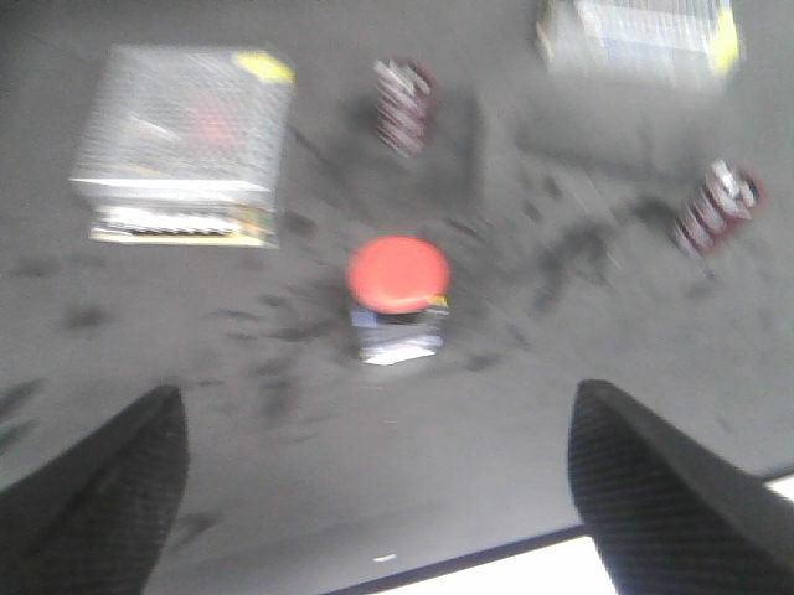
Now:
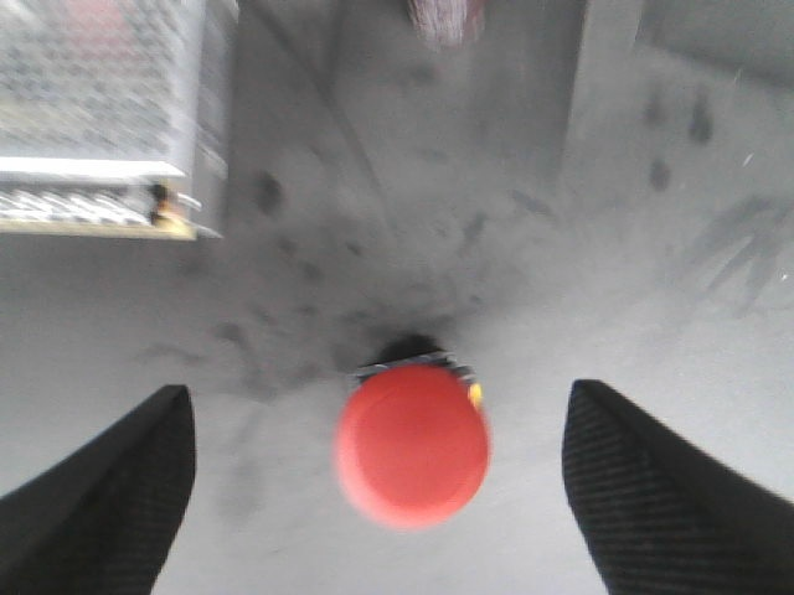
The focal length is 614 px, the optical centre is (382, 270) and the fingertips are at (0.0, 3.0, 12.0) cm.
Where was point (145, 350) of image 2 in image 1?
[220, 312]
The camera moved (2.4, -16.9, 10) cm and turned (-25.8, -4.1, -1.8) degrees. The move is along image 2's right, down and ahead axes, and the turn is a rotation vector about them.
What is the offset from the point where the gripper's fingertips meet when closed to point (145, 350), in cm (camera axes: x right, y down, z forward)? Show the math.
Same point in image 1: (220, 312)
Lens distortion: small
Without the rotation = (220, 312) rotated by (25.8, 4.1, 1.8) degrees = (260, 20)
Disparity in y = 20 - 350 = -330 px
Pixels from centre = 20 - 270 = -250 px
Depth = (focal length * move down - pixels from centre * move ahead) / disparity = (614 * (-16.9) - (-250) * 10) / (-330) = (-10376.6 - (-2500)) / (-330) = -7876.6 / (-330) = 23.9 cm
Right of the camera = (x - centre x) * depth / focal length = (145 - 382) * 23.9 / 614 = -9.2 cm
Down from the camera = (y - centre y) * depth / focal length = (350 - 270) * 23.9 / 614 = 3.1 cm
From the fingertips = (right, down, depth) - fingertips = (-9.2, 3.1, 23.9) - (0.0, 3.0, 12.0) = (-9.2, 0.1, 11.9) cm
If I closed now, would that point be between the fingertips? no
